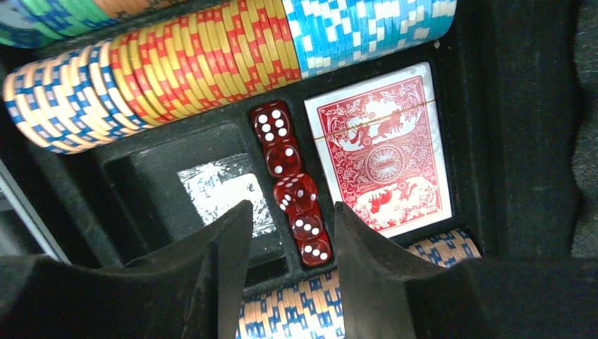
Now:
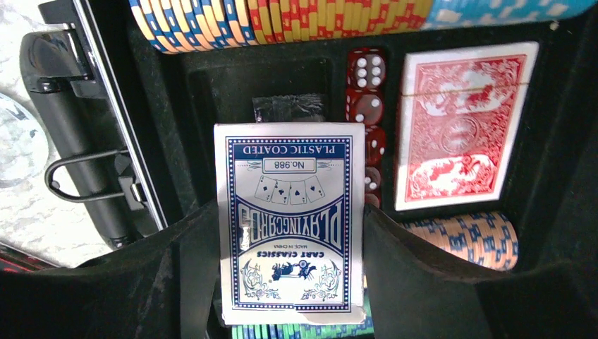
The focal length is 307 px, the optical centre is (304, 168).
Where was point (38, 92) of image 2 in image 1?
out of view
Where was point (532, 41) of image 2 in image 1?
[421, 62]
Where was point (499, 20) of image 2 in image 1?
[372, 54]
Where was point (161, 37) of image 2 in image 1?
[56, 142]
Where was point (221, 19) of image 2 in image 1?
[105, 115]
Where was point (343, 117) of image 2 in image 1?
[265, 172]
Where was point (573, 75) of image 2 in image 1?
[466, 85]
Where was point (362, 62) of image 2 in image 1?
[263, 118]
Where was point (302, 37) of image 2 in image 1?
[192, 111]
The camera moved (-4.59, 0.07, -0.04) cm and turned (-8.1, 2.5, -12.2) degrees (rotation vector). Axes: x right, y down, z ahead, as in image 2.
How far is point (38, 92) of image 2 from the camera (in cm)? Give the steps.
Same point in image 1: out of view, so can't triangulate
Depth by eye ≈ 14.3 cm
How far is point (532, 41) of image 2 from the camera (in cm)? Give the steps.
Same point in image 1: (421, 62)
Lens distortion: small
Without the rotation = (421, 62) rotated by (8.1, -2.5, 12.2) degrees = (437, 41)
Disparity in x = 437 - 532 = -95 px
Pixels from centre = 437 - 304 = 133 px
Depth = (focal length × move right - pixels from centre × move ahead) / disparity = (307 × (-4.59) - 133 × (-0.04)) / (-95) = (-1409.13 - (-5.32)) / (-95) = -1403.81 / (-95) = 14.8 cm
